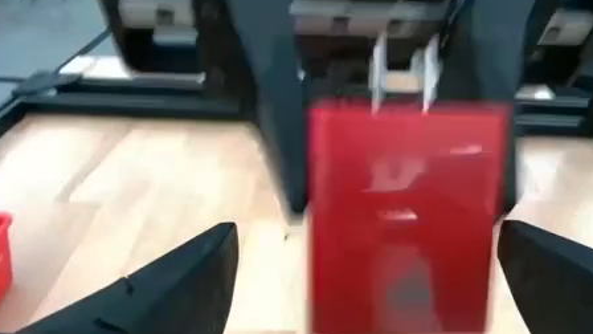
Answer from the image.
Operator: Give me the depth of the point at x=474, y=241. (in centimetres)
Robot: 10.1 centimetres or so.
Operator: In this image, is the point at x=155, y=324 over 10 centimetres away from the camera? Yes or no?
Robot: No
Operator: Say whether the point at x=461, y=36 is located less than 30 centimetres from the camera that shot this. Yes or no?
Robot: Yes
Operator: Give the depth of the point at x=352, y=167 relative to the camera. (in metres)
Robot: That's 0.099 metres.
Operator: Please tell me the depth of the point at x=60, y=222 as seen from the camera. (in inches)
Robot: 15.7 inches.
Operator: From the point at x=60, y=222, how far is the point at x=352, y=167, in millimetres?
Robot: ~379 millimetres
